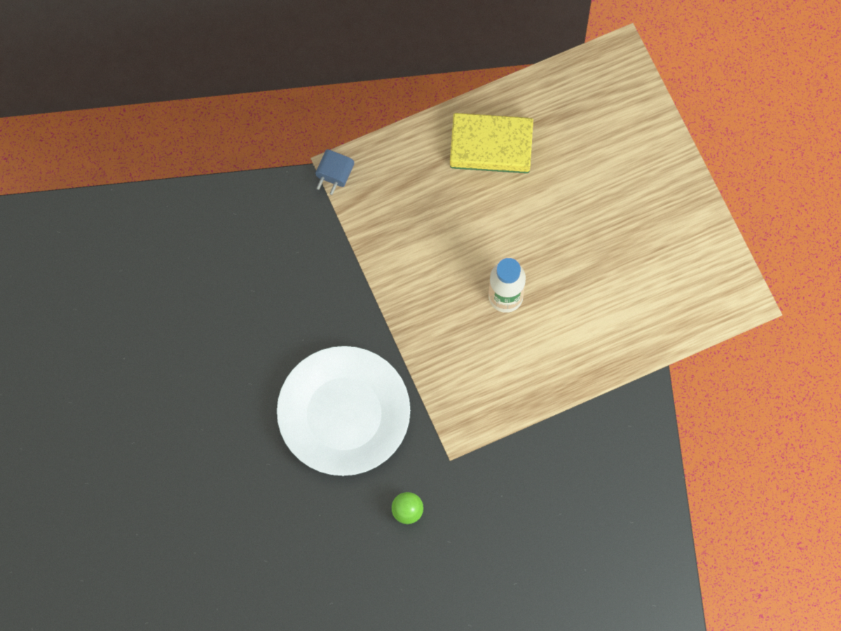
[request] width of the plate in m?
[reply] My estimate is 0.17m.
